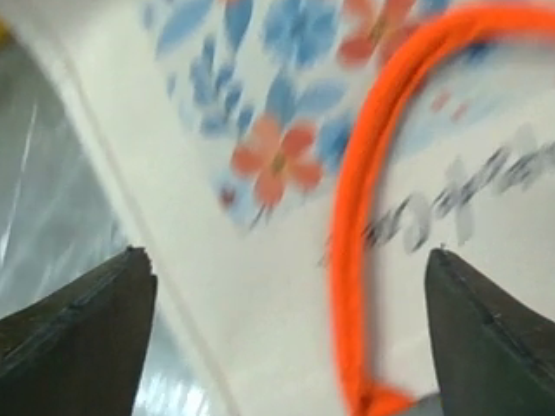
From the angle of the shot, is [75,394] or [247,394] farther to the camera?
[247,394]

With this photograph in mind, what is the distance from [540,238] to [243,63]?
148mm

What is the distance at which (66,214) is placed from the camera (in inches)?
17.50

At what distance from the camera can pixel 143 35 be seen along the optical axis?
0.318 meters

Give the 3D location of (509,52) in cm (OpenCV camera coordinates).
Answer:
(9.4, -6.3, 26.9)

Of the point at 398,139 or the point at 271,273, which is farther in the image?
the point at 271,273

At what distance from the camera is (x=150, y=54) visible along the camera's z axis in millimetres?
318

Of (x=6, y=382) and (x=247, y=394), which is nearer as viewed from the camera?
(x=6, y=382)

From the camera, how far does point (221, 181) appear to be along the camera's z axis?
316mm

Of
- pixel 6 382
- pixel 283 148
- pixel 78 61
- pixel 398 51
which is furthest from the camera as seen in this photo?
pixel 78 61

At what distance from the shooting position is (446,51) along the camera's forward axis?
272mm

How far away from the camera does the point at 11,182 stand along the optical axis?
0.462 m

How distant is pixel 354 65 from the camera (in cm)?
28.9

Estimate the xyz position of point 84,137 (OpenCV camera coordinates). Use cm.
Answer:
(-9.4, -3.5, 33.7)

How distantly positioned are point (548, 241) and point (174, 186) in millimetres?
170

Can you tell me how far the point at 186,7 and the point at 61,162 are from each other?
0.600 ft

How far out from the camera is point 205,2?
0.307 metres

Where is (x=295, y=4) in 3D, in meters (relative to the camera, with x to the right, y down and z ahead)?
(0.008, -0.089, 0.293)

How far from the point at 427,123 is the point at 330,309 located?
0.313ft

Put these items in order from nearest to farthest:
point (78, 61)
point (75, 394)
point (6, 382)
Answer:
point (6, 382) → point (75, 394) → point (78, 61)

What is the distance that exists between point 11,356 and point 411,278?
230 mm

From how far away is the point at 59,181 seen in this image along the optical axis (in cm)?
44.9

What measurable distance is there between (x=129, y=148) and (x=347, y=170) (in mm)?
108
